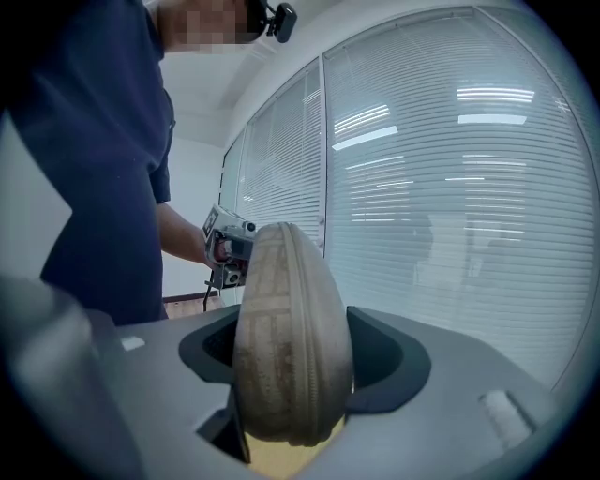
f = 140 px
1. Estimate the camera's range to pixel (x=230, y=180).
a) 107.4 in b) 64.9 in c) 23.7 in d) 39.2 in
b) 64.9 in
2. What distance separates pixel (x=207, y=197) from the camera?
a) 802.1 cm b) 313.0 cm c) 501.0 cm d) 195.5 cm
d) 195.5 cm
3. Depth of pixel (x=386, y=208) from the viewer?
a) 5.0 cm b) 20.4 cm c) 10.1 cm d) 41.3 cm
d) 41.3 cm
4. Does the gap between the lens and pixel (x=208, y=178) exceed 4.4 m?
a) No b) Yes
a) No
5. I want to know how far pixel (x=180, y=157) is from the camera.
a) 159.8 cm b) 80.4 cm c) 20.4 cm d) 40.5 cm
a) 159.8 cm
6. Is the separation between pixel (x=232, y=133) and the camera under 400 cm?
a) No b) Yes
b) Yes
